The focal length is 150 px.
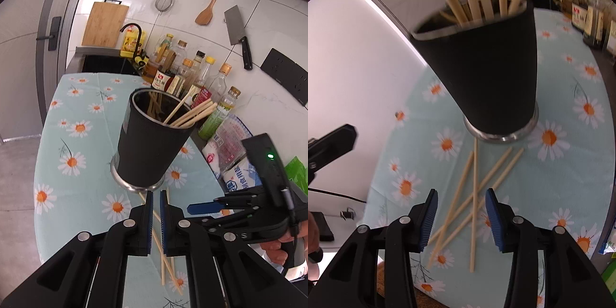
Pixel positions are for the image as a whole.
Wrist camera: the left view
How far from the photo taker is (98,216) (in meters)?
0.225

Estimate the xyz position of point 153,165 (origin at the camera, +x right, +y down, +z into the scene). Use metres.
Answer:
(-0.001, 0.018, 0.229)

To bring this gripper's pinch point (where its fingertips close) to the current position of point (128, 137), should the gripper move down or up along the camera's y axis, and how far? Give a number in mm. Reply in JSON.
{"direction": "up", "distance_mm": 62}

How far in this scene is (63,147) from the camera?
11.30 inches

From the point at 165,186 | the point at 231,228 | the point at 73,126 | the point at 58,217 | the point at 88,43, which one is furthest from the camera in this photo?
the point at 88,43

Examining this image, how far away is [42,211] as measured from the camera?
0.188 m

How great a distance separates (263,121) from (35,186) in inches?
22.61

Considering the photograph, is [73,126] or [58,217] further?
[73,126]

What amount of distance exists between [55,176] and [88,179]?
0.236ft

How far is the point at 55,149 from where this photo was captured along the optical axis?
27.4 centimetres

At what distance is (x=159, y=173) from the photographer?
262 millimetres

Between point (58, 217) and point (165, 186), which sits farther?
point (165, 186)

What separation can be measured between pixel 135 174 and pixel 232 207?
6.64 inches

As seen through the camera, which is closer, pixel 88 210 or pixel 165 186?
pixel 88 210

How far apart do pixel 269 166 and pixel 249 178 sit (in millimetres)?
256

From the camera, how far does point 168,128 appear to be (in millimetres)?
174

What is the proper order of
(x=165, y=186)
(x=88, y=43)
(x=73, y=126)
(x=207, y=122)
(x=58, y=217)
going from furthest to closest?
(x=88, y=43) > (x=207, y=122) > (x=73, y=126) > (x=165, y=186) > (x=58, y=217)

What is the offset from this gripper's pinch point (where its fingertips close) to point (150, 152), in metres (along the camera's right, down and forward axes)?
(-0.008, -0.040, 0.078)

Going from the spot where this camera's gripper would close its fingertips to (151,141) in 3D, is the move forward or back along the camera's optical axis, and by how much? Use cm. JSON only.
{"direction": "forward", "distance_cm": 6.1}

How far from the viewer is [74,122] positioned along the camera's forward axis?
342 millimetres

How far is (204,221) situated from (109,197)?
0.583ft

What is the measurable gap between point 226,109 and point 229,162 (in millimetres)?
164

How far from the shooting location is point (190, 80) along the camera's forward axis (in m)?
0.473

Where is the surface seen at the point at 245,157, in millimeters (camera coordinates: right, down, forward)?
(238, 9, 327)

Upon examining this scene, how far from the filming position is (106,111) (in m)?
0.411

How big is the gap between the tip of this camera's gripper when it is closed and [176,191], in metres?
0.193

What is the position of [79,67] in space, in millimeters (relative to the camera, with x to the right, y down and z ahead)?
(-388, -450, 589)
